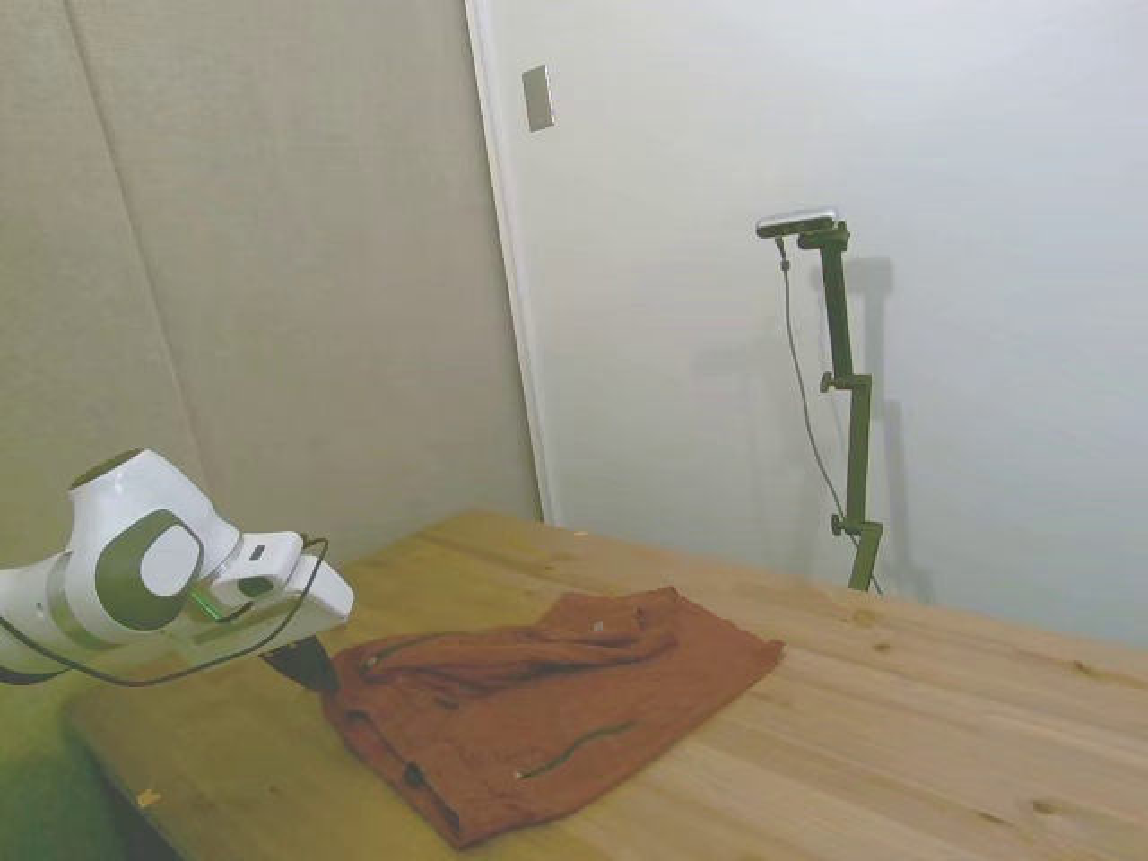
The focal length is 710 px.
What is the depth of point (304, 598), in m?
0.71
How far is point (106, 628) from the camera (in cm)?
57.1
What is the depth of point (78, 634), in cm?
57.0
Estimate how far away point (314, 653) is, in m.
0.78
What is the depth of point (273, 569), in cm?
67.9
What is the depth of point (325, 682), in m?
0.79
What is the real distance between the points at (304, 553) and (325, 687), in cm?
17.7
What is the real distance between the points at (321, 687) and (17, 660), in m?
0.30
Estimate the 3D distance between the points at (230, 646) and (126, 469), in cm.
23.4
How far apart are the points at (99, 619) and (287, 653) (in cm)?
24.0
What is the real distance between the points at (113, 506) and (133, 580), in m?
0.08
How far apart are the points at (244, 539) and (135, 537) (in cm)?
14.2
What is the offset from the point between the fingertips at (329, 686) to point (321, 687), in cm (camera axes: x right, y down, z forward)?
-0.6, 0.0, -0.6
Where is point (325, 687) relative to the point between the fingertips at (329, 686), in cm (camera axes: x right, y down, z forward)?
0.1, -0.3, -1.5
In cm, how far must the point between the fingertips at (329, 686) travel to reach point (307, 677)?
3.2
